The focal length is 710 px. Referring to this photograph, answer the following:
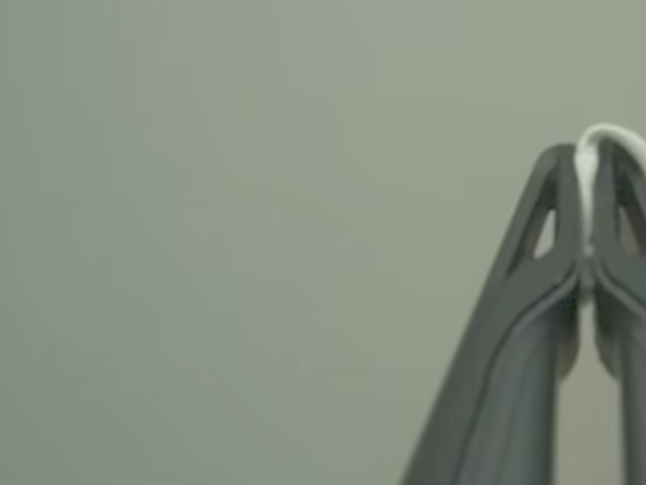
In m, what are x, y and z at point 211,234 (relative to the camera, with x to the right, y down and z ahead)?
(-0.064, -0.007, 0.479)

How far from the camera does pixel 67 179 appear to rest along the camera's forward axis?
491 mm

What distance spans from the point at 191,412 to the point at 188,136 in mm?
170

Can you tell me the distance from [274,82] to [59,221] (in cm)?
15.5

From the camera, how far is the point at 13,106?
0.490m

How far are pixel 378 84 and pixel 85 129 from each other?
0.584 feet

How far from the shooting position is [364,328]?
472 mm

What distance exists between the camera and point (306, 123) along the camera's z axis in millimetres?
450

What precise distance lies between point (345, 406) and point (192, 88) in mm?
217

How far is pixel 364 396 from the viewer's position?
48.0 centimetres

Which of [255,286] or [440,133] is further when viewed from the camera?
[255,286]

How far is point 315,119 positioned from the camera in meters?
0.448

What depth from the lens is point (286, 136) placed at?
0.455 meters

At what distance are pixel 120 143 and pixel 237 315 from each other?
4.94 inches

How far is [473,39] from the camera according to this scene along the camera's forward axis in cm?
41.0

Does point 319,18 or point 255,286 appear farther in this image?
point 255,286

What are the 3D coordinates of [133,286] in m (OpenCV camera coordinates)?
(-0.110, 0.024, 0.499)

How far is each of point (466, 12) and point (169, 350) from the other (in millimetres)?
275

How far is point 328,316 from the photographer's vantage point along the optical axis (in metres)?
0.475

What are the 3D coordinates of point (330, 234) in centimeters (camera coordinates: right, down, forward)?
(0.6, -0.5, 46.6)
